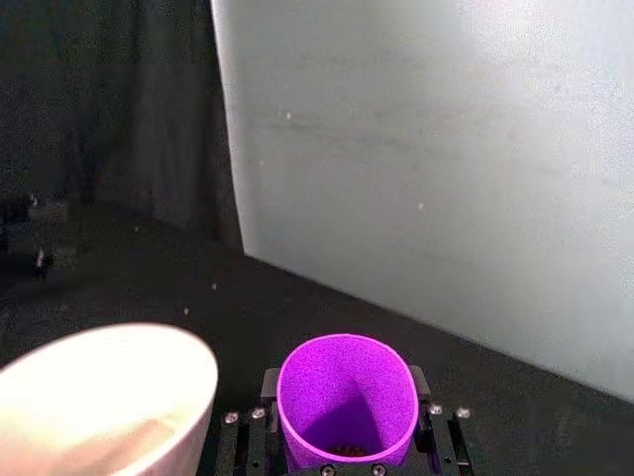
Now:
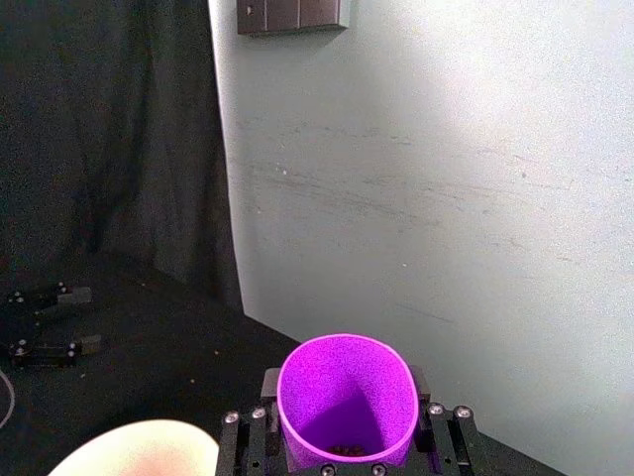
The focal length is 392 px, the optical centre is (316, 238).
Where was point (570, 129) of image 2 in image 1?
[618, 23]
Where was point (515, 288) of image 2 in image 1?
[546, 222]
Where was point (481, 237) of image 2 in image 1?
[507, 167]
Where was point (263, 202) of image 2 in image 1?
[265, 151]
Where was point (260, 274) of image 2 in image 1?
[264, 231]
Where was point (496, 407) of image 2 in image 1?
[523, 359]
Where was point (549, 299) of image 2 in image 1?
[586, 233]
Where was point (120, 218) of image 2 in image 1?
[113, 169]
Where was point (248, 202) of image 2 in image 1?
[250, 153]
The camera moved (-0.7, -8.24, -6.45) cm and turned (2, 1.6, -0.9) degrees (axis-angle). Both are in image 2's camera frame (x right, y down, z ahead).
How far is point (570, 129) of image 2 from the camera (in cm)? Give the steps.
Match in image 1: (618, 23)
Lens distortion: small
With the camera's turn undone = (618, 23) rotated by (-2, -1.6, 0.9) degrees = (599, 49)
Disparity in y = 49 - 129 = -80 px
Pixels from centre = 49 - 238 = -189 px
Depth = (focal length * move down - pixels from centre * move ahead) / disparity = (392 * (-8.24) - (-189) * (-6.45)) / (-80) = (-3230.08 - 1219.05) / (-80) = -4449.13 / (-80) = 55.6 cm
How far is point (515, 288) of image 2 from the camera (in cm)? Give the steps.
Match in image 1: (546, 222)
Lens distortion: small
With the camera's turn undone = (546, 222) rotated by (-2, -1.6, 0.9) degrees = (531, 239)
Disparity in y = 239 - 288 = -49 px
Pixels from centre = 239 - 238 = 1 px
Depth = (focal length * move down - pixels from centre * move ahead) / disparity = (392 * (-8.24) - 1 * (-6.45)) / (-49) = (-3230.08 - (-6.45)) / (-49) = -3223.63 / (-49) = 65.8 cm
